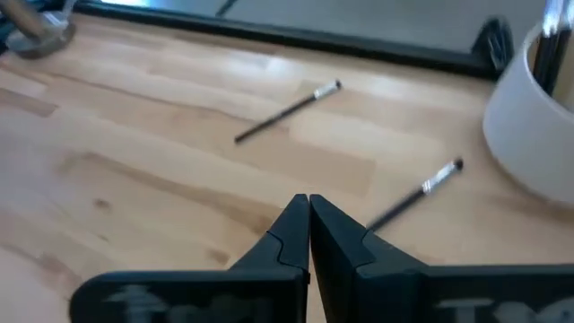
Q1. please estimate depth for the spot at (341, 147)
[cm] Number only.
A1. 29.8

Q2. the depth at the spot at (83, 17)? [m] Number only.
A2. 0.512

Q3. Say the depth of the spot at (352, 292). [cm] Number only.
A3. 6.3

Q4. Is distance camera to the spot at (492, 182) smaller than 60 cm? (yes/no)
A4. Yes

